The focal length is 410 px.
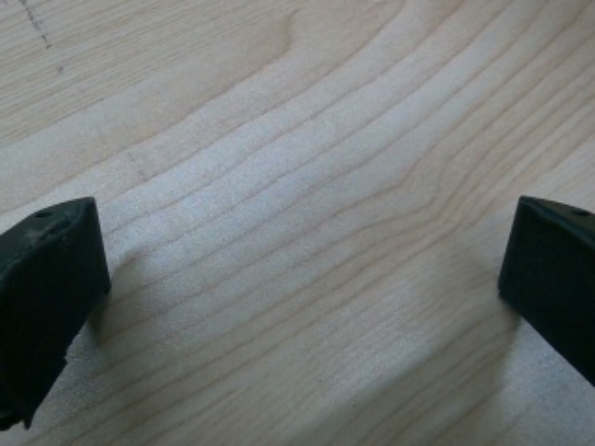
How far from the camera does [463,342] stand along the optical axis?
0.093 m

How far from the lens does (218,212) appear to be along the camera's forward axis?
0.330 ft

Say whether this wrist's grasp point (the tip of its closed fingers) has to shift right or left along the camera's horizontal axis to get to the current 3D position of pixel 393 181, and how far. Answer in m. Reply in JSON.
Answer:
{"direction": "right", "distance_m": 0.021}

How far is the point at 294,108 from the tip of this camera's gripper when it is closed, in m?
0.035

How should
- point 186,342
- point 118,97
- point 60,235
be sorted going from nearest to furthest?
point 60,235
point 186,342
point 118,97

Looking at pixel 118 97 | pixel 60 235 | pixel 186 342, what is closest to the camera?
pixel 60 235

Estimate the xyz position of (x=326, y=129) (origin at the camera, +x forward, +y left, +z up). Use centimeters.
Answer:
(11.2, -0.8, 2.6)

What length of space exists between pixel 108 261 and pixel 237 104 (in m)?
0.054

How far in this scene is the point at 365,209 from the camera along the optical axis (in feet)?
0.340

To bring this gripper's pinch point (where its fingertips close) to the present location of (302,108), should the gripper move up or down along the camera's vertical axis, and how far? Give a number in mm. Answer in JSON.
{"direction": "up", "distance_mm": 34}

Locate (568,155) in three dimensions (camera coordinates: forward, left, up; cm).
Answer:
(11.4, -7.4, 1.9)

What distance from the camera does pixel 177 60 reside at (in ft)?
0.388

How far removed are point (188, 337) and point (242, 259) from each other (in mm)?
22

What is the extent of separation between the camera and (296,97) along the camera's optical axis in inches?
4.56

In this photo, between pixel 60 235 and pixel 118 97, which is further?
pixel 118 97

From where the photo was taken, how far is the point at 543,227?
2.94 inches

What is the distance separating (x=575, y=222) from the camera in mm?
70

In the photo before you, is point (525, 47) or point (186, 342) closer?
point (186, 342)

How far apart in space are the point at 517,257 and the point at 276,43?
0.090 m

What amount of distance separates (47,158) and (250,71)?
61 millimetres

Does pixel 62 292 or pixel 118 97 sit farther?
pixel 118 97

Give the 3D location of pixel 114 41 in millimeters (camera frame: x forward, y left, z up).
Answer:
(120, 56, 55)

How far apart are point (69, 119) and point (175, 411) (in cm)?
8.2

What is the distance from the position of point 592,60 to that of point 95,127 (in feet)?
0.488

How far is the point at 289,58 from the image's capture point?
121 mm

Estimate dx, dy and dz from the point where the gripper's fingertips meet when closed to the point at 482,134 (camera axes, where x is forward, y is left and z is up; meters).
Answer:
(0.003, -0.048, 0.027)

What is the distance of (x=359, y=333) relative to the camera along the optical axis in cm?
9.2
